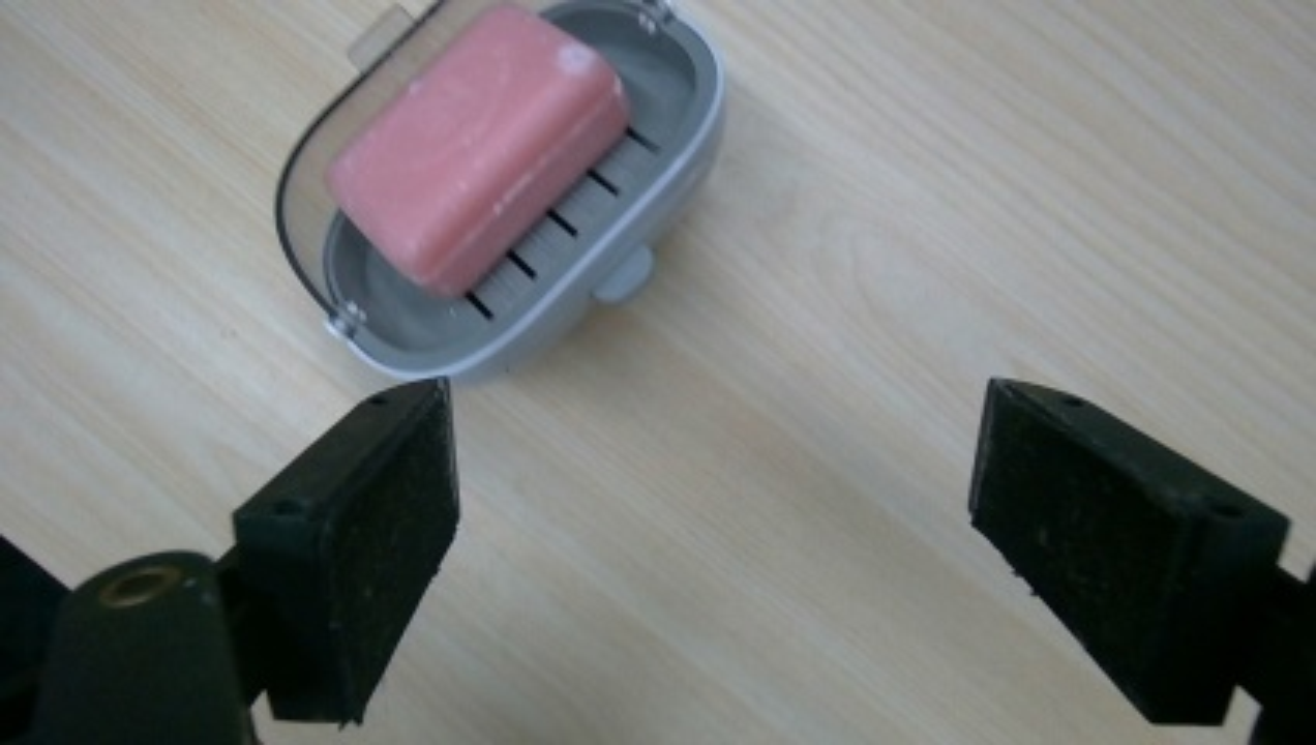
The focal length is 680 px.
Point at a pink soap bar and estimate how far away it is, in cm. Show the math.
Location: (504, 119)
Edges: (378, 246), (580, 44)
Span in pixels = sqrt((580 - 378)**2 + (246 - 44)**2) = 286 px
True span ~ 7.3 cm
Depth = focal length * true span / span in pixels = 680 * 7.3 / 286 = 17.4 cm
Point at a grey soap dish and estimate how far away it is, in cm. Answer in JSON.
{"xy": [578, 262], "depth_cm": 18.2}
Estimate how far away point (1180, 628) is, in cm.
6.6
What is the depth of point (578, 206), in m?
0.193
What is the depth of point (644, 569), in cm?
22.9
